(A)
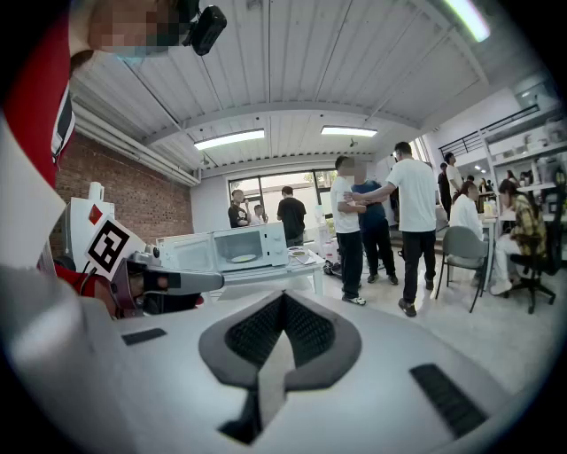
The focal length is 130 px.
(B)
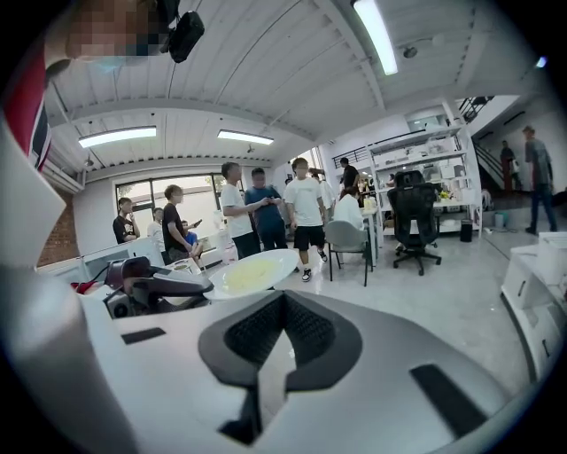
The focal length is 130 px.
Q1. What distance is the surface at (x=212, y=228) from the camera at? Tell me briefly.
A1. It's about 334 cm away.

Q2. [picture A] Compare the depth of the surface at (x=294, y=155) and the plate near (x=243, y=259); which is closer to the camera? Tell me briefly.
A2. It looks like the plate near (x=243, y=259) is nearer.

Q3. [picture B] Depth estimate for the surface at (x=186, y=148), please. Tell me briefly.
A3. The camera is 237 cm from the surface at (x=186, y=148).

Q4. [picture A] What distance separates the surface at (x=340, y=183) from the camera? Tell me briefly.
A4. Somewhere near 125 cm.

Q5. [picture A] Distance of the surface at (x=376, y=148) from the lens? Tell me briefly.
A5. Its depth is about 316 cm.

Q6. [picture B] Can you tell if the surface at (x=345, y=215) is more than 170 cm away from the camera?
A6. No

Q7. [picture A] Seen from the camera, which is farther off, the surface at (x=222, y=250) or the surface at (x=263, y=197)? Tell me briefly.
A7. The surface at (x=263, y=197), by depth.

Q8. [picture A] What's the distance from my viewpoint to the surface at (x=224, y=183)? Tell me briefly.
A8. Estimated at 348 cm.

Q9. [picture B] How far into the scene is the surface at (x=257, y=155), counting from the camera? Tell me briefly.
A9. 383 cm or so.

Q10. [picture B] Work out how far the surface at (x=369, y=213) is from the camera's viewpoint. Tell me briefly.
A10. I'd say 142 cm.

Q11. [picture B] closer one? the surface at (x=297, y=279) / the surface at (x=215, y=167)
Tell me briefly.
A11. I'd say the surface at (x=297, y=279).

